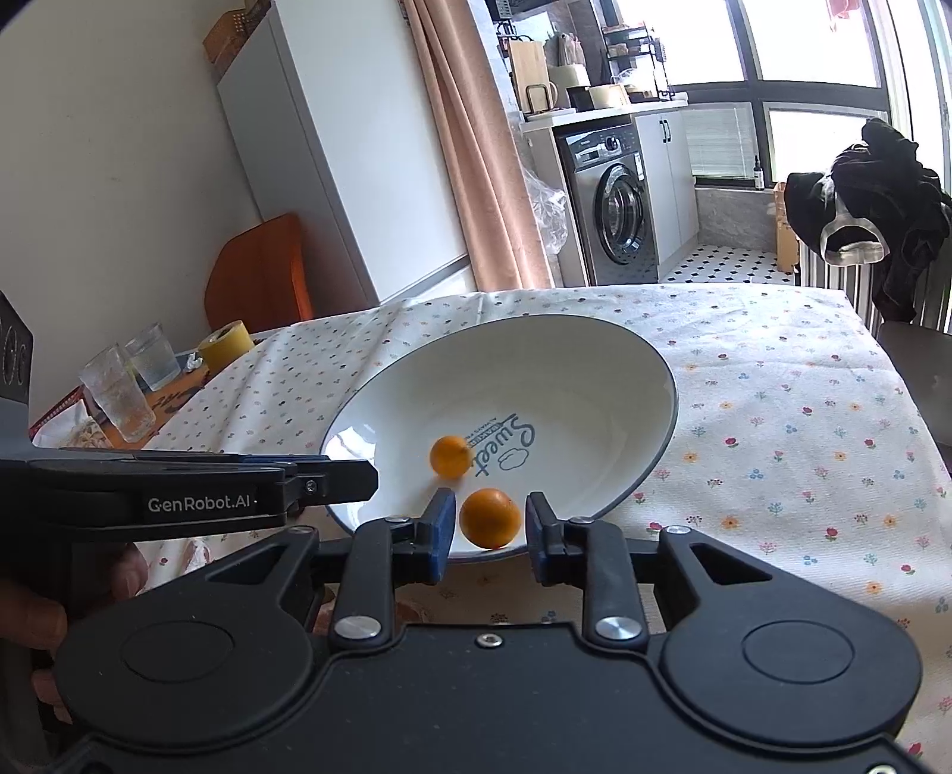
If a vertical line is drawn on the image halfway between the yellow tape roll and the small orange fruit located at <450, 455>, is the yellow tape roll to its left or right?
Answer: left
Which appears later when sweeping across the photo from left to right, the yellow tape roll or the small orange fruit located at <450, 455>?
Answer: the small orange fruit
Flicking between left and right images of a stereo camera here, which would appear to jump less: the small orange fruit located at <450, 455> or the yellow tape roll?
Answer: the yellow tape roll
